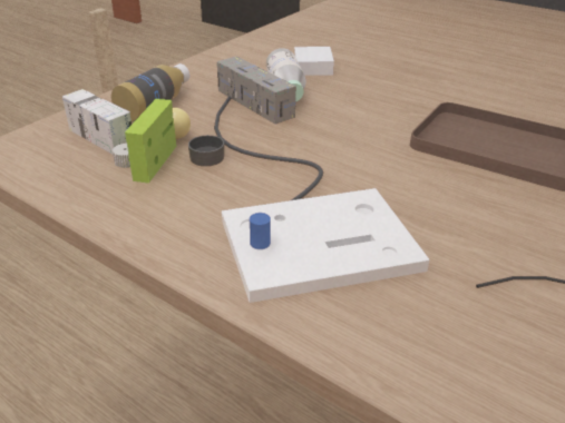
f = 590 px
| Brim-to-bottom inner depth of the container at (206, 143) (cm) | 1.6 |
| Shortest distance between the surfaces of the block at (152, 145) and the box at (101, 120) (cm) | 3.3 |
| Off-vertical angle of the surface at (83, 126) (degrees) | 0 |
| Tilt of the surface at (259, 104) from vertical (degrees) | 0 |
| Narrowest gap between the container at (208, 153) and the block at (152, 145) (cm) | 2.7 |
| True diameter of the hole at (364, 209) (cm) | 2.1 |
